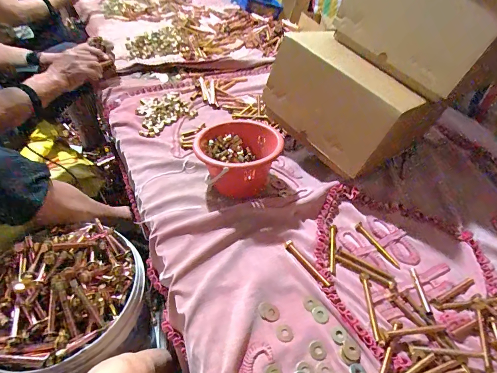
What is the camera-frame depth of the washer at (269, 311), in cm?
48.3
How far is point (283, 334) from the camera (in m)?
0.460
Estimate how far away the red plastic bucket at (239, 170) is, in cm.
64.8
